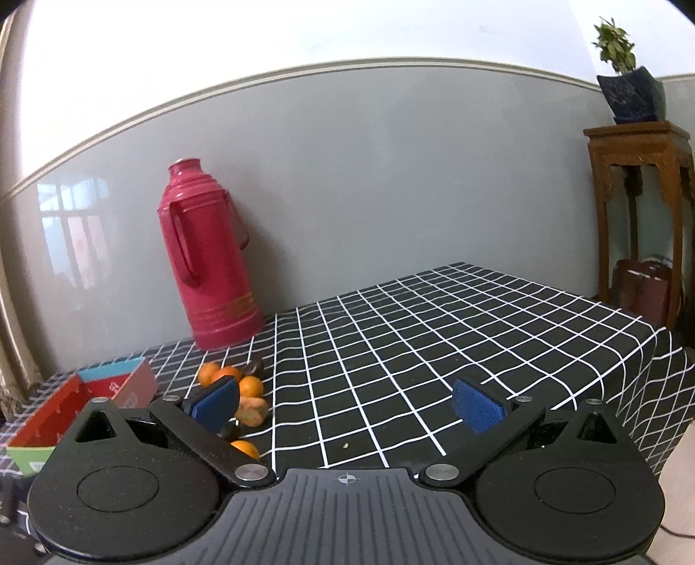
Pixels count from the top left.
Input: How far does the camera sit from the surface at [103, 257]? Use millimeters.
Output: 607 mm
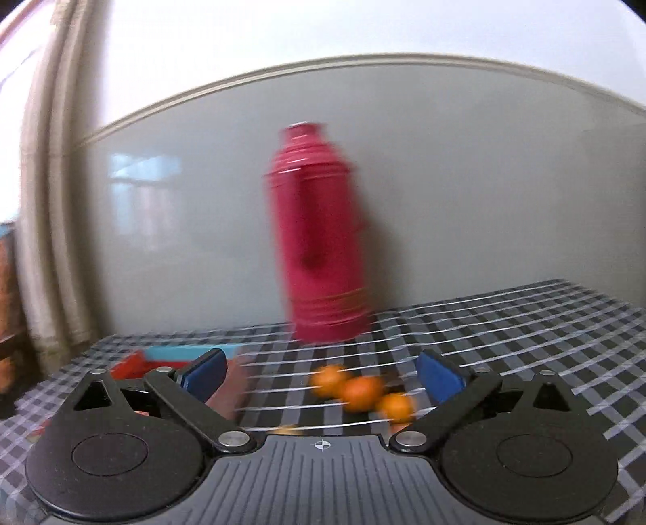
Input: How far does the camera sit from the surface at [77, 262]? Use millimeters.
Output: 591 mm
